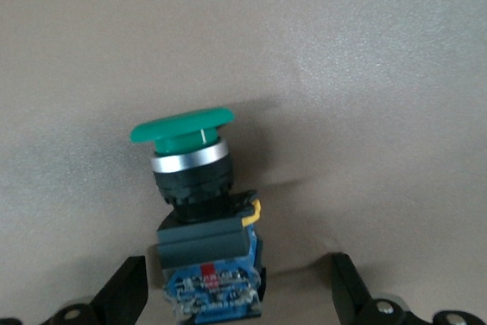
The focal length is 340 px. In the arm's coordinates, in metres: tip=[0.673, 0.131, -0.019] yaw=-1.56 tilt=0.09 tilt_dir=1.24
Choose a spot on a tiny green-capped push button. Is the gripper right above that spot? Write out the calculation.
Tiny green-capped push button: pixel (188, 131)
Where the gripper would land: (239, 263)
Offset right in the image ≈ -0.011 m
Offset up in the image ≈ 0.067 m
Image right, in the arm's axes = (cos(yaw), sin(yaw)) = (cos(-1.56), sin(-1.56)) = (0.011, -1.000)
Image up, in the arm's axes = (-sin(yaw), cos(yaw)) = (1.000, 0.011)
Move = offset right * image right + offset up * image up = -0.011 * (0.011, -1.000) + 0.067 * (1.000, 0.011) = (0.067, 0.012) m
Goal = tip + move = (0.673, 0.131) + (0.067, 0.012) = (0.740, 0.143) m
Distance to move = sqrt(0.067^2 + 0.012^2) = 0.068 m
Lined up (within 0.02 m)? 0.068 >= 0.02, so no
